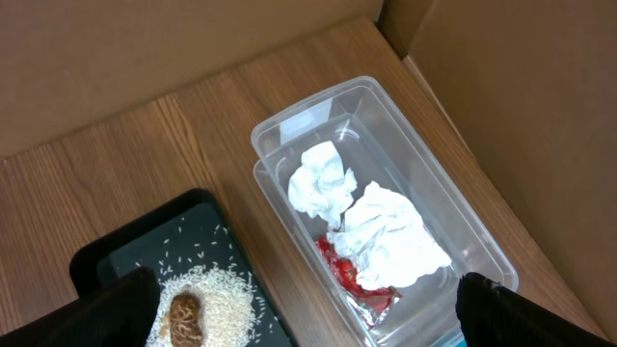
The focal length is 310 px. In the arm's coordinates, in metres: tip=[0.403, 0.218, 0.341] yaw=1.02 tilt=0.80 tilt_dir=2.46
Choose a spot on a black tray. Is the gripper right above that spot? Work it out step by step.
Black tray: pixel (183, 222)
Where the gripper would land: (274, 282)
Error right in the image ≈ -0.126 m
Error up in the image ≈ 0.077 m
Image right, in the arm's axes = (cos(yaw), sin(yaw)) = (cos(1.02), sin(1.02)) = (0.523, 0.852)
Image up, in the arm's axes = (-sin(yaw), cos(yaw)) = (-0.852, 0.523)
Move = error right × image right + error up × image up = -0.126 × (0.523, 0.852) + 0.077 × (-0.852, 0.523) = (-0.132, -0.067) m
New position = tip + move = (0.403, 0.218) + (-0.132, -0.067) = (0.271, 0.151) m
Distance to move = √((-0.132)² + (-0.067)²) = 0.148 m
Lined up (within 0.02 m)? 0.148 ≥ 0.02, so no
